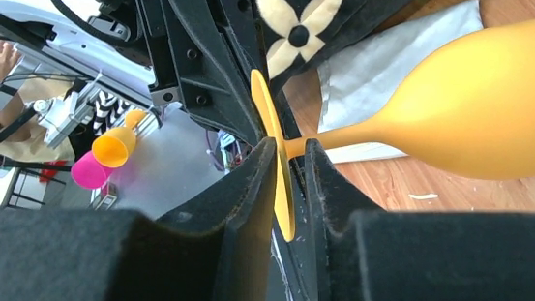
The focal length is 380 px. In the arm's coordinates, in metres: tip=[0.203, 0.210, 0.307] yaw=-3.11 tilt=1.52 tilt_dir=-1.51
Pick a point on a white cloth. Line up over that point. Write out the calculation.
White cloth: pixel (360, 77)
Spot straight below the gripper: (492, 276)
Offset right in the image ≈ -0.100 m
Offset up in the image ≈ 0.274 m
Image right, in the arm's axes = (cos(yaw), sin(yaw)) = (cos(-3.11), sin(-3.11)) = (-1.000, -0.032)
Image up, in the arm's axes = (-sin(yaw), cos(yaw)) = (0.032, -1.000)
Move = offset right × image right + offset up × image up = -0.100 × (-1.000, -0.032) + 0.274 × (0.032, -1.000) = (0.109, -0.271) m
Goal = tip + move = (0.203, 0.210) + (0.109, -0.271) = (0.312, -0.061) m
Distance to move = √(0.109² + (-0.271)²) = 0.292 m
Already lined up (within 0.02 m)? 0.292 ≥ 0.02, so no
